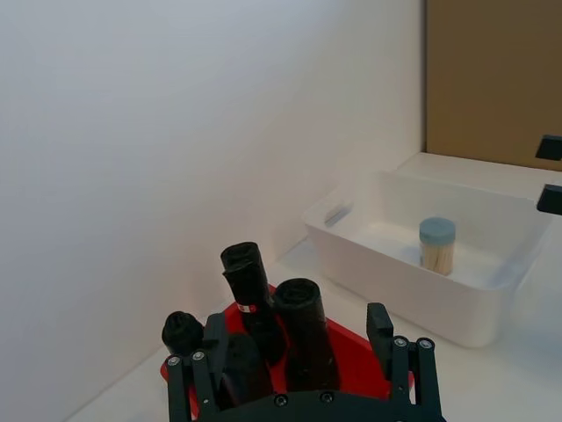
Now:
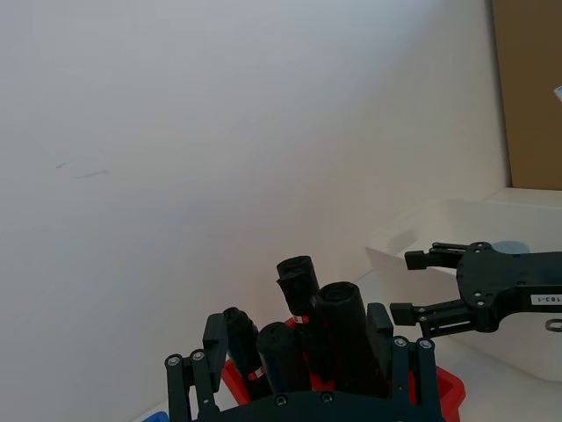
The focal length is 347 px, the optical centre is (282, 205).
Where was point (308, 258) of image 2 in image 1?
[254, 245]
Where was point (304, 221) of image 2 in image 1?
[239, 196]
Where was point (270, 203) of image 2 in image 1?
[204, 178]
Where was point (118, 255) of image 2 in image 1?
[17, 253]
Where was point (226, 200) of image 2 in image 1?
[154, 178]
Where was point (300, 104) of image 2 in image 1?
[237, 63]
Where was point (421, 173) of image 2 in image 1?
[352, 140]
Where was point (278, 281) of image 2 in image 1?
[224, 274]
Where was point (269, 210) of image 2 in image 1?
[202, 186]
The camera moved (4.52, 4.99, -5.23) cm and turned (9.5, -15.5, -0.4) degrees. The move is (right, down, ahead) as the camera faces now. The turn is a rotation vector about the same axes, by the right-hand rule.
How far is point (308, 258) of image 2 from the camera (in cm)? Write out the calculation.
Same point in image 1: (254, 245)
Lens distortion: small
With the camera's turn undone = (254, 245) rotated by (-9.5, 15.5, 0.4) degrees = (349, 307)
Disparity in y = 307 - 258 = 49 px
Pixels from centre = 307 - 205 = 102 px
Depth = (focal length * move down - pixels from centre * move ahead) / disparity = (347 * 4.99 - 102 * (-5.23)) / 49 = (1731.53 - (-533.46)) / 49 = 2264.99 / 49 = 46.2 cm
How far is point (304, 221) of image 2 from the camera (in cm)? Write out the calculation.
Same point in image 1: (239, 196)
Lens distortion: small
With the camera's turn undone = (239, 196) rotated by (-9.5, 15.5, 0.4) degrees = (334, 254)
Disparity in y = 254 - 221 = 33 px
Pixels from centre = 254 - 205 = 49 px
Depth = (focal length * move down - pixels from centre * move ahead) / disparity = (347 * 4.99 - 49 * (-5.23)) / 33 = (1731.53 - (-256.27)) / 33 = 1987.8 / 33 = 60.2 cm
